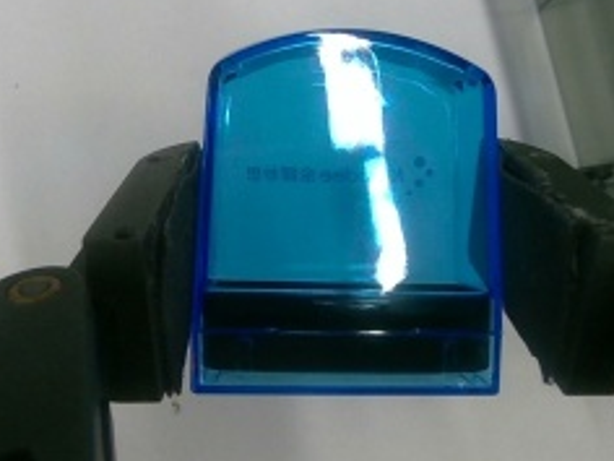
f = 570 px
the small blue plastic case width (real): 4.5 cm
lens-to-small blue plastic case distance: 8.5 cm
